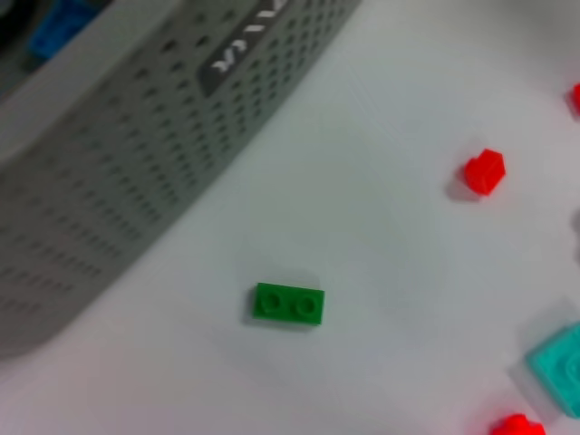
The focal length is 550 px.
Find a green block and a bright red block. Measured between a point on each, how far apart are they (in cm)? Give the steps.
Green block: at (278, 303), depth ≈ 24.6 cm
Bright red block: at (484, 171), depth ≈ 26.0 cm
Gap across the image ≈ 11.3 cm
Depth gap = 26.0 - 24.6 = 1.4 cm
Total distance = sqrt(gap across the image^2 + depth gap^2) = sqrt(11.3^2 + 1.4^2) = 11.4 cm
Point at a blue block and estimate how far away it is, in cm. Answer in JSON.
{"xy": [555, 362], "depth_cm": 24.9}
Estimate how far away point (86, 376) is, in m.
0.244
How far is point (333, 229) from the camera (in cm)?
26.3
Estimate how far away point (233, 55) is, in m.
0.174
